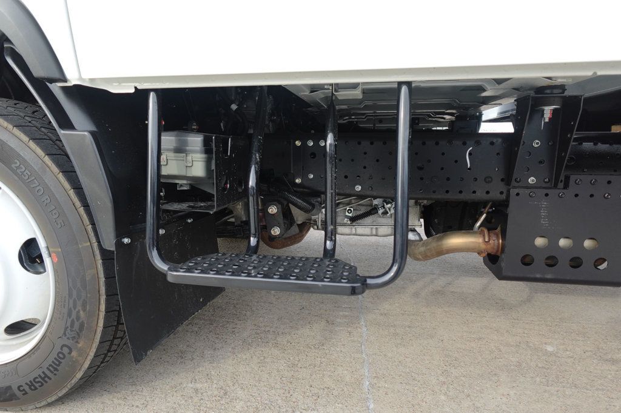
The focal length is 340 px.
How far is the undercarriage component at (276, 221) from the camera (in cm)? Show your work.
Edge pixels: (277, 199), (277, 238)
True span ≈ 17.4 cm
Span in the image = 238 - 199 = 39 px
Depth = focal length * true span / span in the image = 340 * 17.4 / 39 = 151.7 cm
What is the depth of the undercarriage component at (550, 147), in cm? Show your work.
Edge pixels: (546, 95), (546, 188)
True span ≈ 32.3 cm
Span in the image = 188 - 95 = 93 px
Depth = focal length * true span / span in the image = 340 * 32.3 / 93 = 118.1 cm
